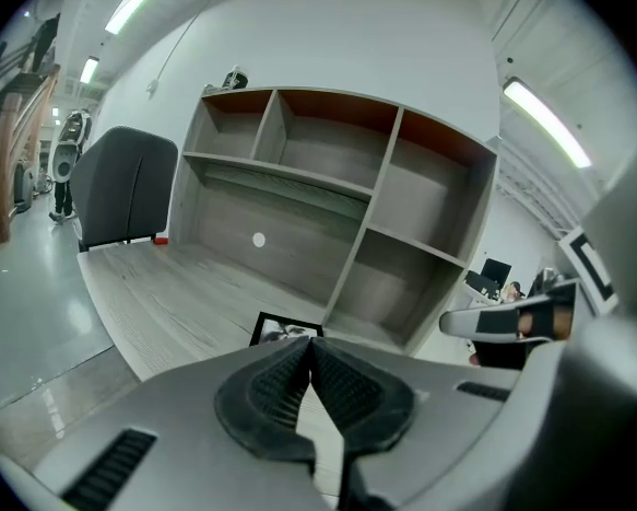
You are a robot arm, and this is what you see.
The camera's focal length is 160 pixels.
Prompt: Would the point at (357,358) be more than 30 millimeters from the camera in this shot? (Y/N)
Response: Y

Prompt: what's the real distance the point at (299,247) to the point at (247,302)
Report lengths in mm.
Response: around 227 millimeters

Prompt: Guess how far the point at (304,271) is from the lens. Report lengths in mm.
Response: around 525 millimeters

